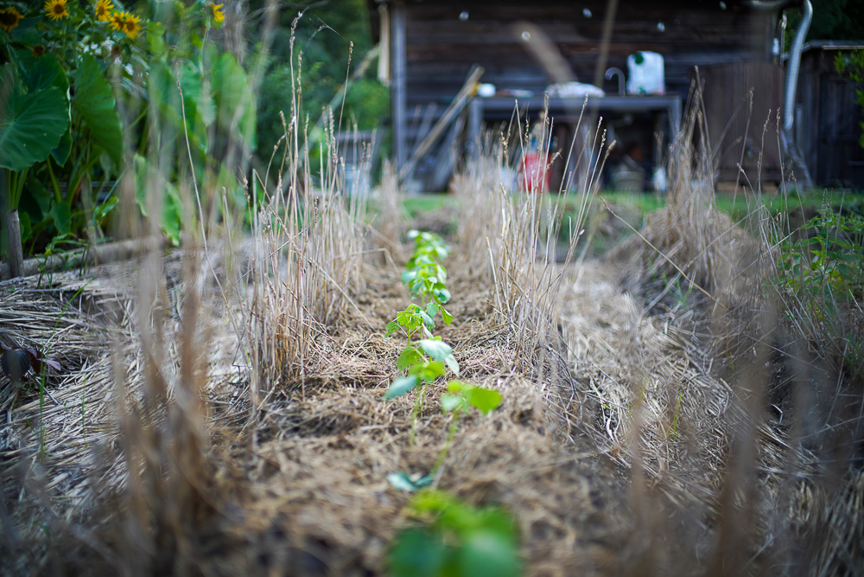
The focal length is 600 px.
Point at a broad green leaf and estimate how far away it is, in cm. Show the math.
Pixel: (98, 107)
Opposite edges: (81, 55), (118, 166)
Apparent size = √((118 - 81)² + (166 - 55)²) = 117 px
Physical size ≈ 49.2 cm
Distance from the camera = focal length · physical size / apparent size = 600 · 49.2 / 117 = 252.3 cm
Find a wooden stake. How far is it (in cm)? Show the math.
Pixel: (14, 244)
Opposite edges: (12, 210), (16, 276)
Apparent size = √((16 - 12)² + (276 - 210)²) = 66 px
Physical size ≈ 25.6 cm
Distance from the camera = focal length · physical size / apparent size = 600 · 25.6 / 66 = 232.7 cm
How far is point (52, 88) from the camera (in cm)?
236.1
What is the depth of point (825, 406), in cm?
180.2
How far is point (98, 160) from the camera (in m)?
2.96
